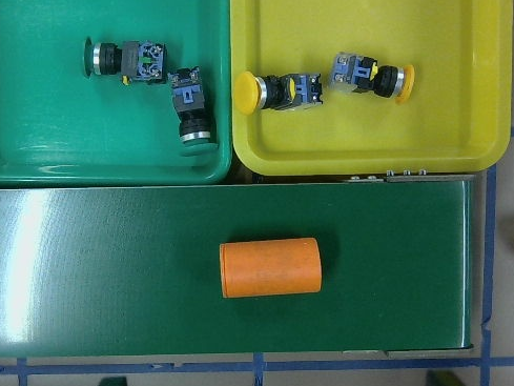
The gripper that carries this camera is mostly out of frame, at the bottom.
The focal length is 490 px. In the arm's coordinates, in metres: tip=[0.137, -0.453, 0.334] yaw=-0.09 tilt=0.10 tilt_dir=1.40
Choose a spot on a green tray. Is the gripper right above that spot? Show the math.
Green tray: at (44, 124)
Spot straight below the gripper: (251, 276)
Error right in the image ≈ -0.200 m
Error up in the image ≈ 0.142 m
Image right, in the arm's axes = (cos(yaw), sin(yaw)) = (cos(-0.09), sin(-0.09)) = (0.996, -0.090)
Image up, in the arm's axes = (-sin(yaw), cos(yaw)) = (0.090, 0.996)
Move = error right × image right + error up × image up = -0.200 × (0.996, -0.090) + 0.142 × (0.090, 0.996) = (-0.186, 0.159) m
Target = tip + move = (0.137, -0.453) + (-0.186, 0.159) = (-0.049, -0.294) m
Length of the move = √((-0.186)² + 0.159²) = 0.245 m
Lined up (within 0.02 m)? 0.245 ≥ 0.02, so no
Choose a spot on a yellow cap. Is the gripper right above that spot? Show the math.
Yellow cap: at (246, 87)
Spot straight below the gripper: (251, 276)
Error right in the image ≈ 0.000 m
Error up in the image ≈ 0.163 m
Image right, in the arm's axes = (cos(yaw), sin(yaw)) = (cos(-0.09), sin(-0.09)) = (0.996, -0.090)
Image up, in the arm's axes = (-sin(yaw), cos(yaw)) = (0.090, 0.996)
Move = error right × image right + error up × image up = 0.000 × (0.996, -0.090) + 0.163 × (0.090, 0.996) = (0.015, 0.162) m
Target = tip + move = (0.137, -0.453) + (0.015, 0.162) = (0.152, -0.291) m
Length of the move = √(0.015² + 0.162²) = 0.163 m
Lined up (within 0.02 m)? 0.163 ≥ 0.02, so no
